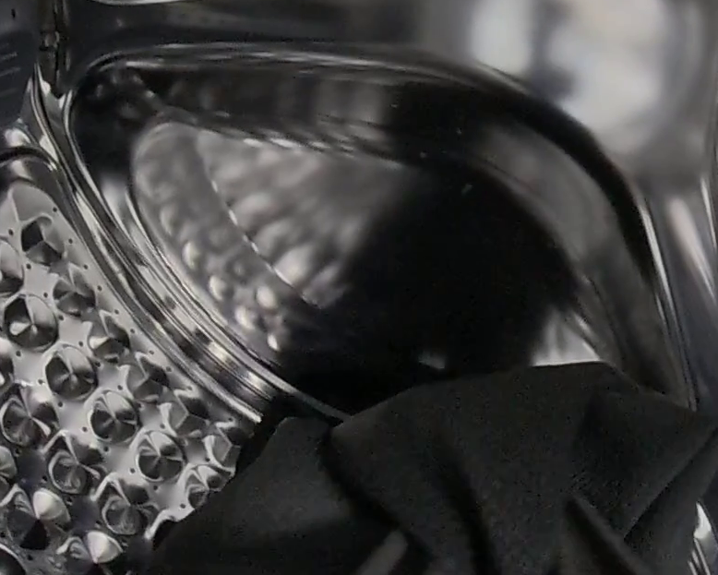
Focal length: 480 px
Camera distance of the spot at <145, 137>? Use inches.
Approximately 8.9 inches.
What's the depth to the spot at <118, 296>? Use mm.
Approximately 249 millimeters.
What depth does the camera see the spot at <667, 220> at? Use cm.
Approximately 16.4 centimeters.
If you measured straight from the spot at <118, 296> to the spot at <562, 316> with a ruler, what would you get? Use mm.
Approximately 224 millimeters.
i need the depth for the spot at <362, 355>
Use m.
Approximately 0.271 meters.
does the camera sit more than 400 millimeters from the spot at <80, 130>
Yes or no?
No.
